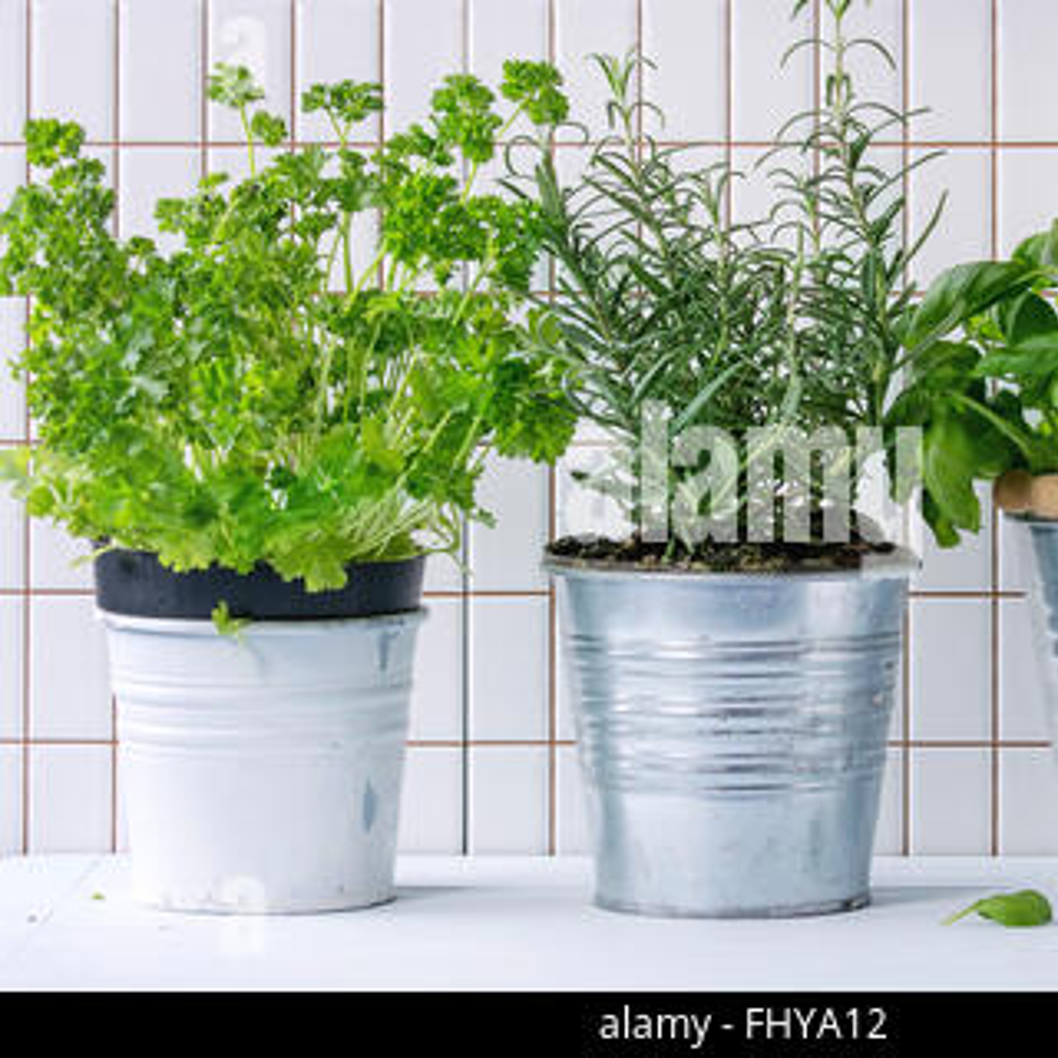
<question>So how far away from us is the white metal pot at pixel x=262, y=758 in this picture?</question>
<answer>117.1 cm</answer>
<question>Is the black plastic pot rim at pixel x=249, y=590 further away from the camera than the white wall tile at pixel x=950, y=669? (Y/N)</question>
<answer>N</answer>
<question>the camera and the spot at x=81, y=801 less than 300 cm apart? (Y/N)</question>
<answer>Y</answer>
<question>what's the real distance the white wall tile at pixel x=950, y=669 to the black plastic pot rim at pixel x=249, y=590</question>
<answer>35.7 cm</answer>
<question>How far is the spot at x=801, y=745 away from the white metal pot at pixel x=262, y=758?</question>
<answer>21.5 cm</answer>
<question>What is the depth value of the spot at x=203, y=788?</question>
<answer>117.3 cm</answer>
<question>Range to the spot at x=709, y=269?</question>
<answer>119.9 cm</answer>
